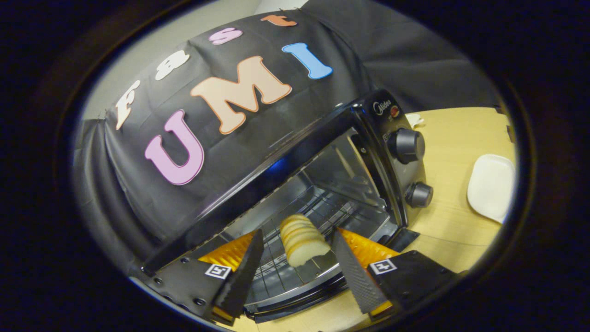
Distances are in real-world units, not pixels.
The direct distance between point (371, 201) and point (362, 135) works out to 110 millimeters.
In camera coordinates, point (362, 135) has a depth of 108 millimeters.
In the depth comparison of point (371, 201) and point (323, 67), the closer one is point (371, 201).
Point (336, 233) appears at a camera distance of 130 millimeters.
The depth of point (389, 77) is 564 millimeters.
